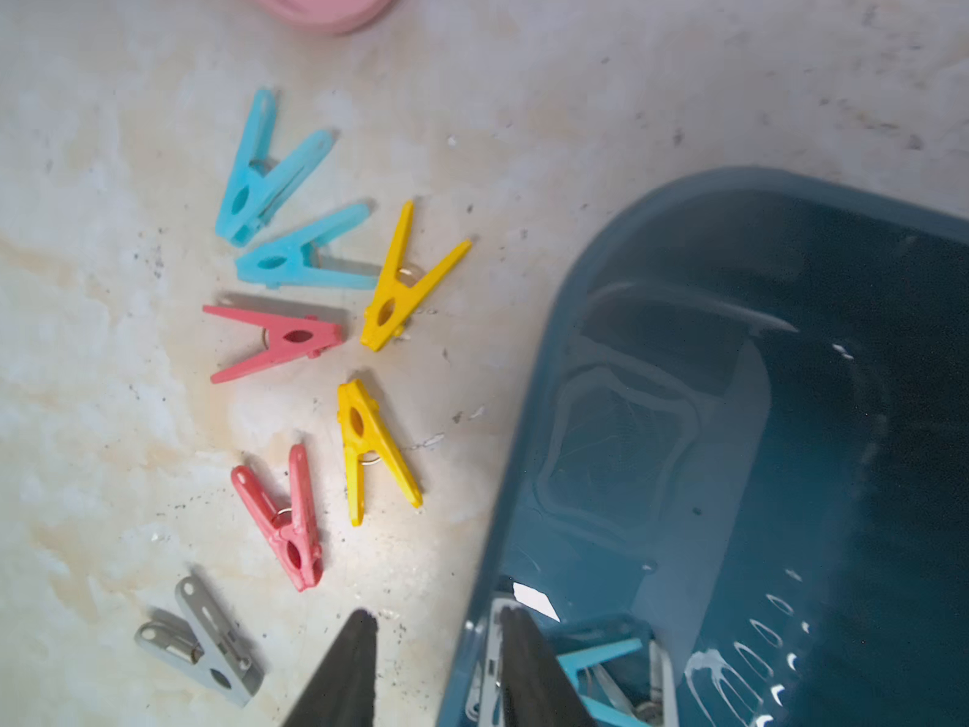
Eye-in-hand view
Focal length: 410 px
Which direction, right or left, would the teal clothespin near (260, 187) travel in this view if relocated farther from the gripper on the same side?
Answer: left
Once the picture is rotated 180 degrees, which would have the larger top-origin y pixel value, the yellow clothespin near (395, 299) or the teal clothespin near (260, 187)?
Answer: the teal clothespin
Reading the picture as a north-up map, is the yellow clothespin near (395, 299) further south than the teal clothespin near (260, 187)?
Answer: yes
